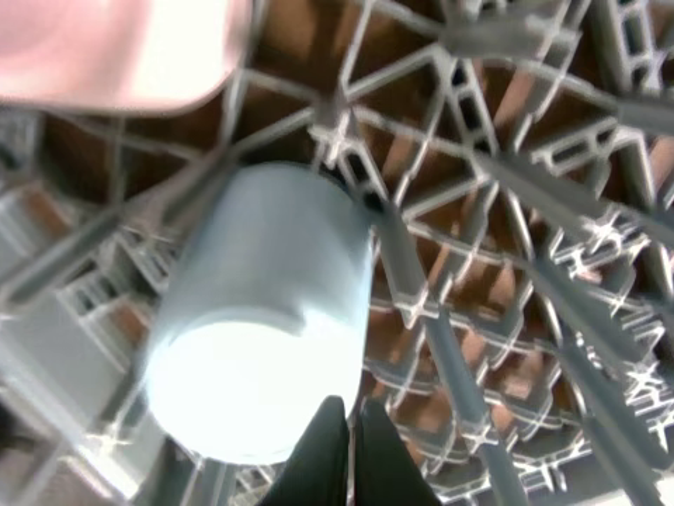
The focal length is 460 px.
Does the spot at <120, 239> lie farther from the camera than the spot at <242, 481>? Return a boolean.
false
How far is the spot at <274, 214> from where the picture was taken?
5.9 in
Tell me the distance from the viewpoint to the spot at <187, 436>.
4.7 in
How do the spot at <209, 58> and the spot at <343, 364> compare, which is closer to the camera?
the spot at <343, 364>
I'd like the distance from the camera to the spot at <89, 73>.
3.8 in
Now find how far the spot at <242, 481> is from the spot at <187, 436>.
6.4 in
